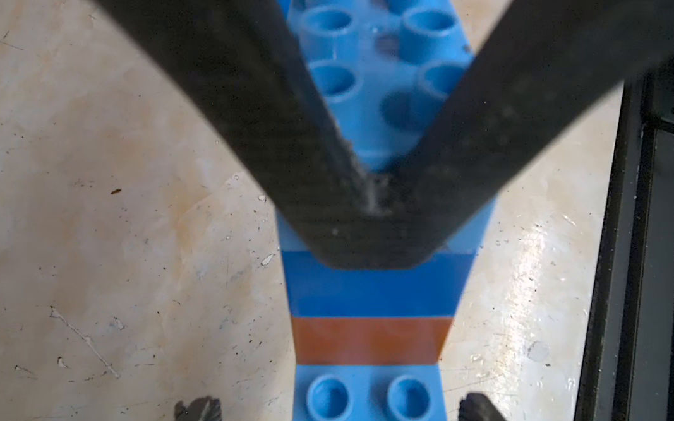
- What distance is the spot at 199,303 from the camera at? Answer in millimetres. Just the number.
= 253
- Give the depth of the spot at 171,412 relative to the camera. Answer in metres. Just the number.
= 0.235
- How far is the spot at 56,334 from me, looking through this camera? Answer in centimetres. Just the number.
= 24.4
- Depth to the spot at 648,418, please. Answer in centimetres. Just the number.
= 24.2
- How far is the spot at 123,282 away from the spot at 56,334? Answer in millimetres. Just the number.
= 43
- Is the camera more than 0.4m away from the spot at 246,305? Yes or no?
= no
